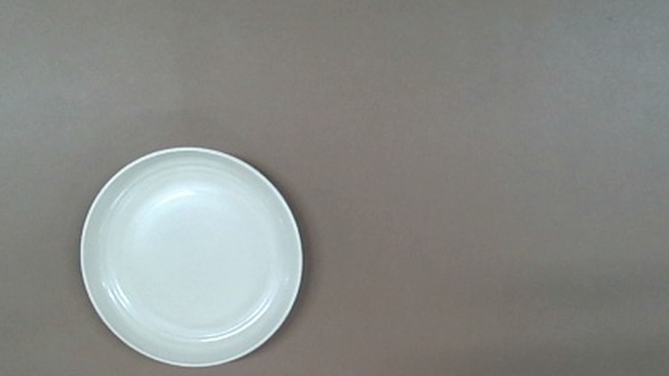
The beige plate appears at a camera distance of 57 cm.
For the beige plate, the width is 20 cm.
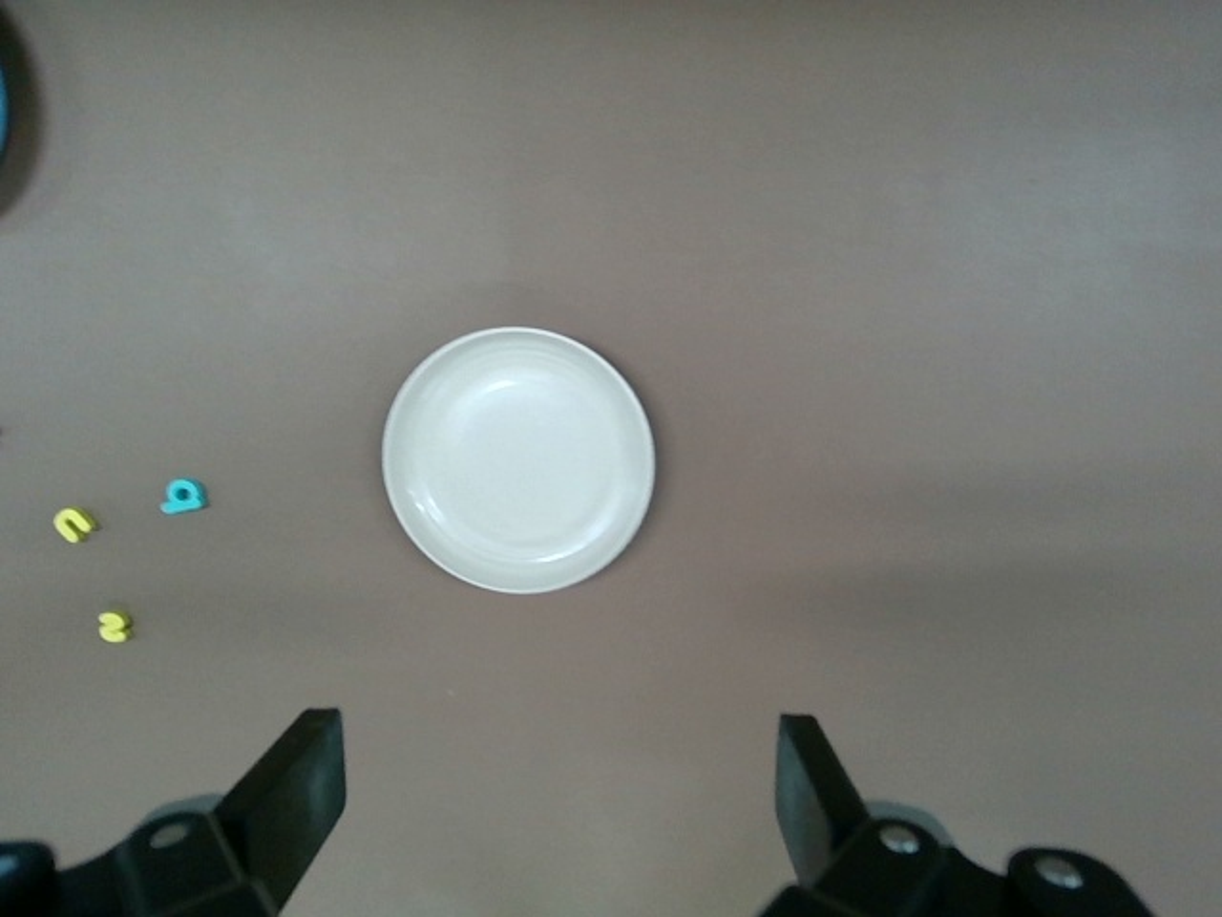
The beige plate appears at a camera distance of 56 cm.
